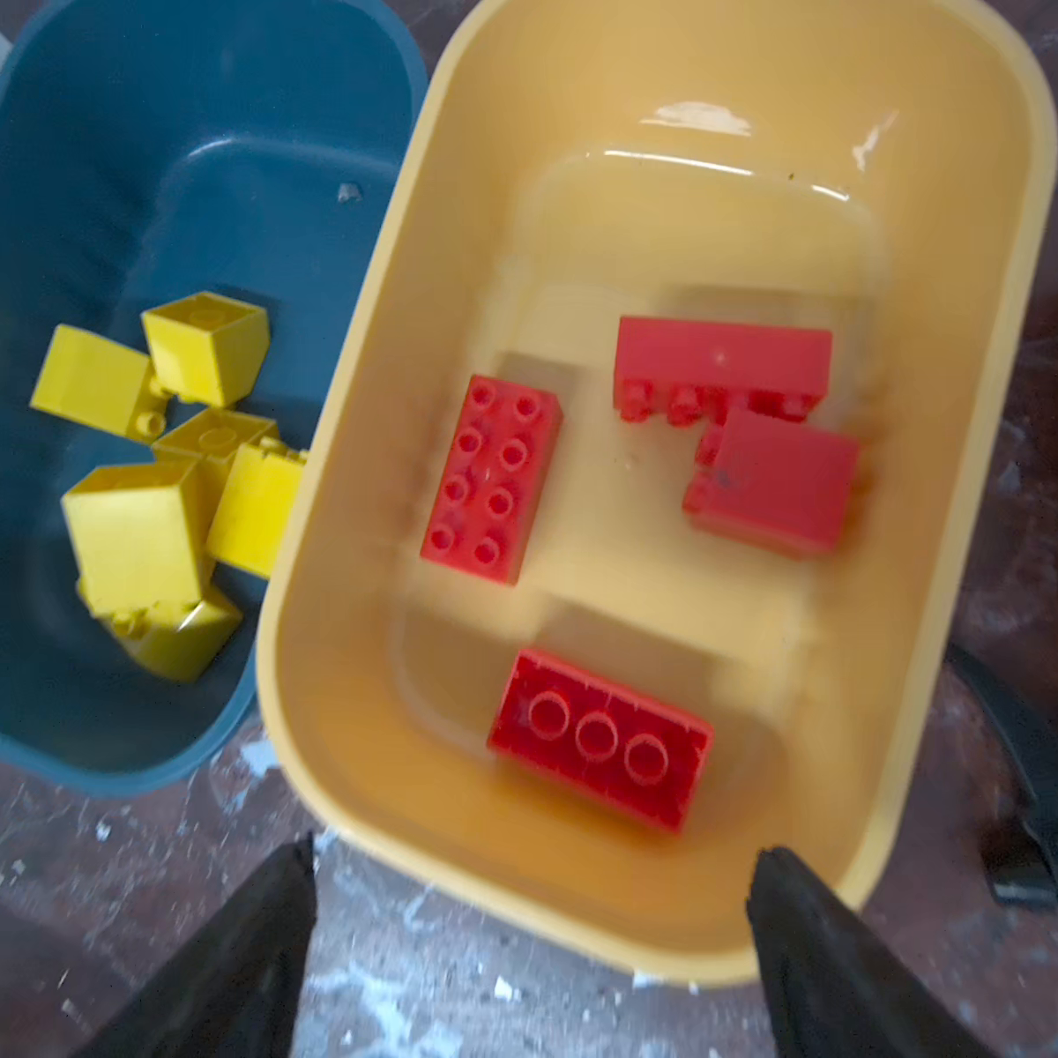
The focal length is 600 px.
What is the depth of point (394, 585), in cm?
21.5
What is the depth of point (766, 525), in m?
0.176
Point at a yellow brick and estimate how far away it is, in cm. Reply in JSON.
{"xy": [208, 332], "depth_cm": 21.9}
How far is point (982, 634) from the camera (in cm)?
19.1
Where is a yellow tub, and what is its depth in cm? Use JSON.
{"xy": [796, 163], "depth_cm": 20.6}
